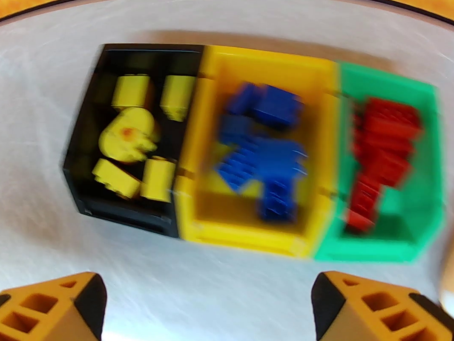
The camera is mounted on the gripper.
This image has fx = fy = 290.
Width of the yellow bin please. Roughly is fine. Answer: 13 centimeters
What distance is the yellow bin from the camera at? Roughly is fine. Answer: 26 centimeters
